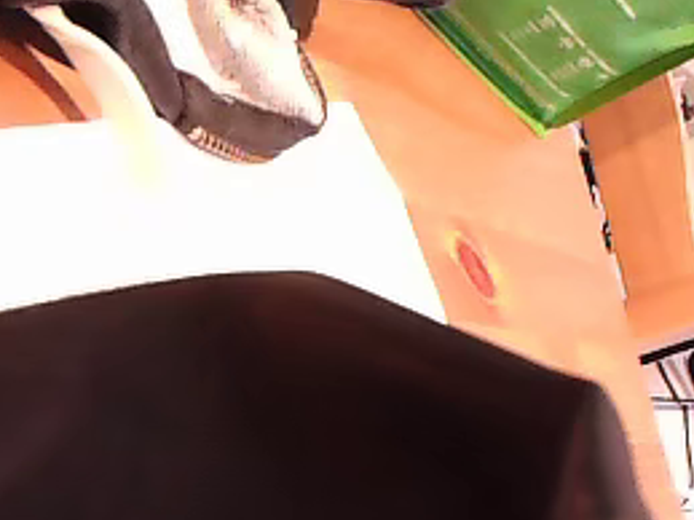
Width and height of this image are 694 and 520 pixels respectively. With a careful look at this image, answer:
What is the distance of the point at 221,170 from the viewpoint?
1.183ft

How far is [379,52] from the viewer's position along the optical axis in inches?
18.79

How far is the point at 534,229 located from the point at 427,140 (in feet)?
0.28

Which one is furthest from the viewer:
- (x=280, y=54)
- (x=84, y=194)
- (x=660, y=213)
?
(x=660, y=213)

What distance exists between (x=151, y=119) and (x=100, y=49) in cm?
2.7

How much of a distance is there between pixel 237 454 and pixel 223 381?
0.01m

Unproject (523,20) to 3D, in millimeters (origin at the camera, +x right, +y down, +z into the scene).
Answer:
(75, -101, 518)

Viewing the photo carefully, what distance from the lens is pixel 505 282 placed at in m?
0.49

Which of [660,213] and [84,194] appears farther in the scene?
[660,213]

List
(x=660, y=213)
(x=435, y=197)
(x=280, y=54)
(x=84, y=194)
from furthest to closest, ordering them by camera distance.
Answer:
(x=660, y=213) > (x=435, y=197) > (x=280, y=54) > (x=84, y=194)

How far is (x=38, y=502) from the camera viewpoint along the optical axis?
0.19 m

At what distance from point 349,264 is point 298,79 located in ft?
0.20

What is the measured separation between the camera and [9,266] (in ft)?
0.93

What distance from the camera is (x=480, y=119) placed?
538 millimetres

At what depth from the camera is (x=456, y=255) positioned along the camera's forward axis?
0.47 meters

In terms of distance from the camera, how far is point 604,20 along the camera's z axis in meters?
0.52

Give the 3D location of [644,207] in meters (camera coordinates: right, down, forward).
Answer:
(0.172, -0.032, 0.696)

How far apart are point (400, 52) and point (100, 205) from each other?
207 mm

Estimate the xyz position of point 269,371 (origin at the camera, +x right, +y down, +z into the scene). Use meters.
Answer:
(-0.011, 0.016, 0.182)

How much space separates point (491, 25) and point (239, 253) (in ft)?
0.70

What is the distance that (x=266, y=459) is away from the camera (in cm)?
18.0
